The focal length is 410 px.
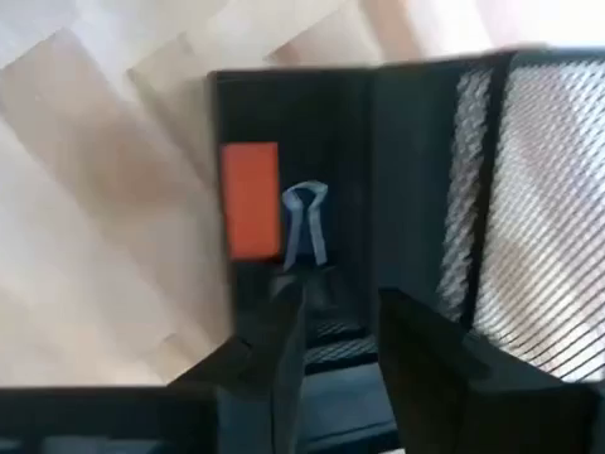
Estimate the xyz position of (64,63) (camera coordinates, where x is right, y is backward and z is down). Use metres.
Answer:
(-0.082, -0.139, -0.056)

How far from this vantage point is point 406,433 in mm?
81

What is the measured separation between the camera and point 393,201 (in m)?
0.176

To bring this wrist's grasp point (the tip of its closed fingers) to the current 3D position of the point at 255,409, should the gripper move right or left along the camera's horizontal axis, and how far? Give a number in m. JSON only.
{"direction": "left", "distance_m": 0.017}

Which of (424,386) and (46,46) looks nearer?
(424,386)

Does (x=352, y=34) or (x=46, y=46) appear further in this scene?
(x=352, y=34)

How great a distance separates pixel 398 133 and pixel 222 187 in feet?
0.246

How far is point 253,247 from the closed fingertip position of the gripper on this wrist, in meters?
0.073

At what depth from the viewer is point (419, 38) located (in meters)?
0.166

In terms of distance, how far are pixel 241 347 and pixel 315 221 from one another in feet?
0.372

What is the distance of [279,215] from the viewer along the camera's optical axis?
173 millimetres

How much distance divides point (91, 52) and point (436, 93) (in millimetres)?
127

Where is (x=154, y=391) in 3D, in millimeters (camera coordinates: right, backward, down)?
(-13, -35, 14)

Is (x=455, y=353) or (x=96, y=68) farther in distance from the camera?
(x=96, y=68)

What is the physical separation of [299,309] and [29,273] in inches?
5.03

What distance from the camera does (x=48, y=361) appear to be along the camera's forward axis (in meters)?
0.173

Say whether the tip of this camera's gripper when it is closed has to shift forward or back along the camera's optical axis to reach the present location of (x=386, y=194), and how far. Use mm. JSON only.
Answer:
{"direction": "forward", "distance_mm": 66}

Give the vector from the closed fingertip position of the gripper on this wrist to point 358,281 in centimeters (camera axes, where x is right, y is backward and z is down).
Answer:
(1.5, -8.4, 0.8)

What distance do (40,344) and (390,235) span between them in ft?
0.511

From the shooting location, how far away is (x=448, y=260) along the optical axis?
18.4 cm

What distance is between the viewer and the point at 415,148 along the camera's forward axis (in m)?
0.166

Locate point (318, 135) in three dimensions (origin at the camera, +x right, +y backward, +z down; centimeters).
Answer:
(0.6, -16.5, -3.7)

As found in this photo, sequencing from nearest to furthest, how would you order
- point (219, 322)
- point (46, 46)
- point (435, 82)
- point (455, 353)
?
point (455, 353)
point (46, 46)
point (435, 82)
point (219, 322)

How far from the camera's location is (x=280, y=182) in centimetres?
17.0

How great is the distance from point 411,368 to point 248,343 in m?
0.031

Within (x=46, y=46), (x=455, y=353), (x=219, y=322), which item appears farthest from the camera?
(x=219, y=322)

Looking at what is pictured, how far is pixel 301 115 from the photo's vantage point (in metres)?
0.162
